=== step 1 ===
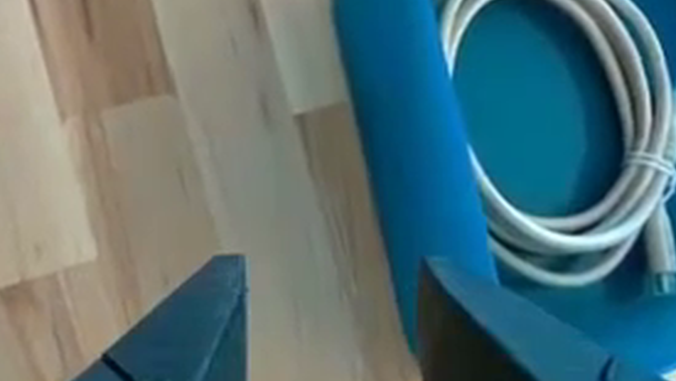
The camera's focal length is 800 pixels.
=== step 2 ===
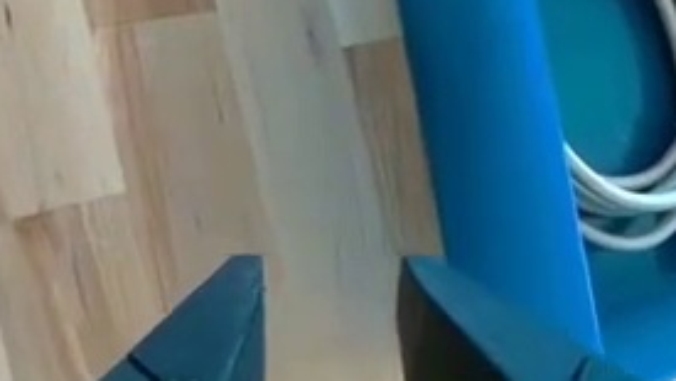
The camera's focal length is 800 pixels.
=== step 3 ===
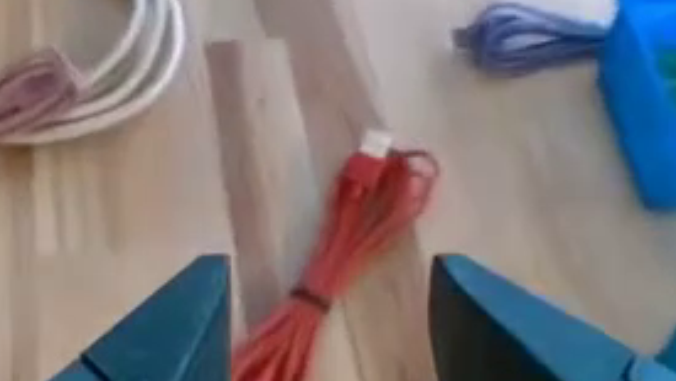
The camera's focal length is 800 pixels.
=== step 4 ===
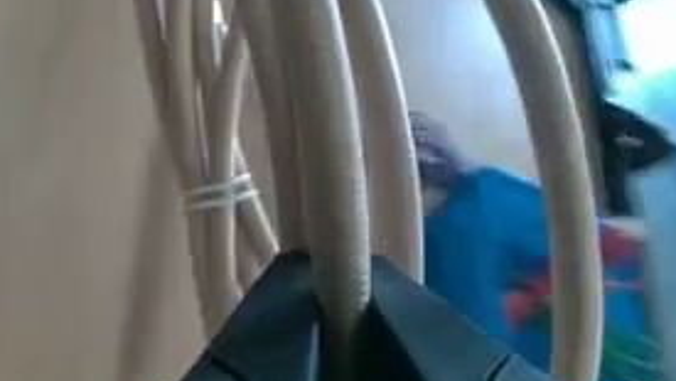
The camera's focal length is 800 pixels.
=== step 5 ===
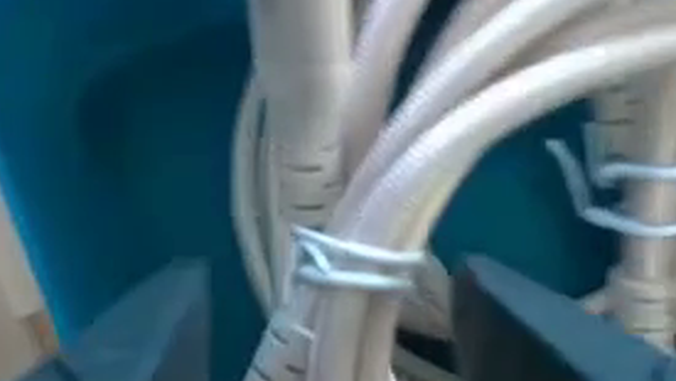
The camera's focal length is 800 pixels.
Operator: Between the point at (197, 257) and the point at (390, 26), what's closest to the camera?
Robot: The point at (390, 26).
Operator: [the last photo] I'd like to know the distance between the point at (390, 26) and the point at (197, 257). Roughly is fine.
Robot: 4 in.
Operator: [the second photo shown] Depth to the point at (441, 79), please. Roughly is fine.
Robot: 11 in.
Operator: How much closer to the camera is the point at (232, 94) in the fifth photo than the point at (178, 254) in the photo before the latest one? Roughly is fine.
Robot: 5 in.
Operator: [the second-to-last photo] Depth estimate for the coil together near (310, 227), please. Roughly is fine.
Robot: 4 in.
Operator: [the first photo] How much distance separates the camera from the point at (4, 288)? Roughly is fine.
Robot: 10 in.
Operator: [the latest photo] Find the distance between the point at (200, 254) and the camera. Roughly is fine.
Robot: 8 in.
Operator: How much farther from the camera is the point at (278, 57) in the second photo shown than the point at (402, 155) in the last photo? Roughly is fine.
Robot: 6 in.
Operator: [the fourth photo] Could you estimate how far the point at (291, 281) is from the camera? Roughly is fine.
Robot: 4 in.
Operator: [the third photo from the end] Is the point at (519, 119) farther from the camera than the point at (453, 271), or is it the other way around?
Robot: The point at (519, 119).
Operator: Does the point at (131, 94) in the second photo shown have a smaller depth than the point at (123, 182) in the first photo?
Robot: Yes.
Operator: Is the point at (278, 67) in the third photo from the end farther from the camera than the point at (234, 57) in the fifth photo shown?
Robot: Yes.
